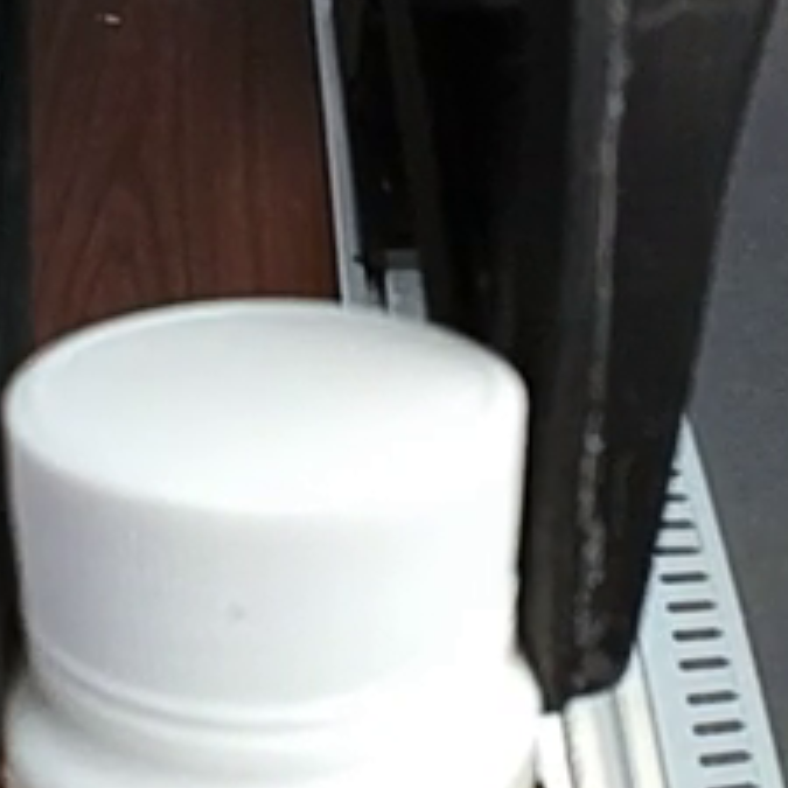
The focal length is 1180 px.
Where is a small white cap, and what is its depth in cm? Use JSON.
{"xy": [267, 488], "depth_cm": 5.3}
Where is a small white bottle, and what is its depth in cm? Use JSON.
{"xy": [274, 705], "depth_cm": 5.4}
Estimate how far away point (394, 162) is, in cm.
52.6
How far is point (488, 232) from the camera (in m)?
0.087
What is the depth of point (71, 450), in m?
0.057
